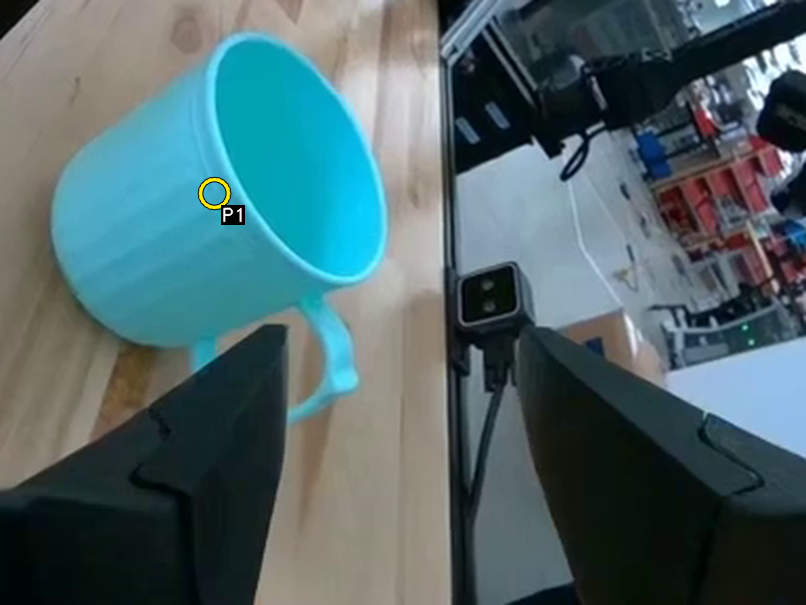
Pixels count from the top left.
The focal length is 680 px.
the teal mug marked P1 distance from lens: 7.4 inches.
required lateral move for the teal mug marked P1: Left.
